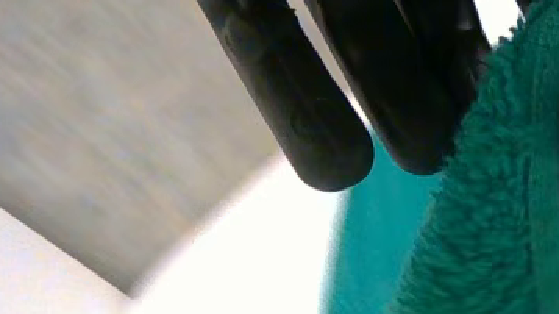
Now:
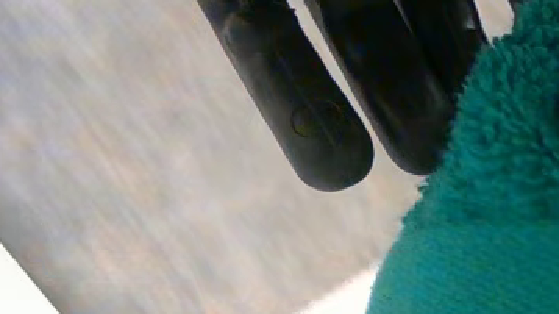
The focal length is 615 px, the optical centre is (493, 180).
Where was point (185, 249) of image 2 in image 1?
[120, 147]
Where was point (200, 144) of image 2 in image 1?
[108, 47]
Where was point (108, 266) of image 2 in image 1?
[52, 173]
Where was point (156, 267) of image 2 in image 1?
[98, 167]
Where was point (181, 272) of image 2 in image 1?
[123, 168]
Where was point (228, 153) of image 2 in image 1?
[138, 52]
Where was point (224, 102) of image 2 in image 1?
[120, 3]
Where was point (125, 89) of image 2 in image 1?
[16, 4]
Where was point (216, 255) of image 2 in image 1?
[151, 148]
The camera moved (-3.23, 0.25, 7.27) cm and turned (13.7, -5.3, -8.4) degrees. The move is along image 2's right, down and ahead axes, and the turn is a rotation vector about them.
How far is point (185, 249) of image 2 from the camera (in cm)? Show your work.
Same point in image 1: (120, 147)
Lens distortion: small
Without the rotation = (120, 147) rotated by (-13.7, 5.3, 8.4) degrees = (190, 245)
Parallax in x = 190 - 185 = 5 px, too small to triangulate
Depth ≈ 53.4 cm
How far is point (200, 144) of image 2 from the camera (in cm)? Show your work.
Same point in image 1: (108, 47)
Lens distortion: small
Without the rotation = (108, 47) rotated by (-13.7, 5.3, 8.4) degrees = (204, 152)
Parallax in y = 152 - 144 = 8 px, too small to triangulate
Depth ≈ 52.6 cm
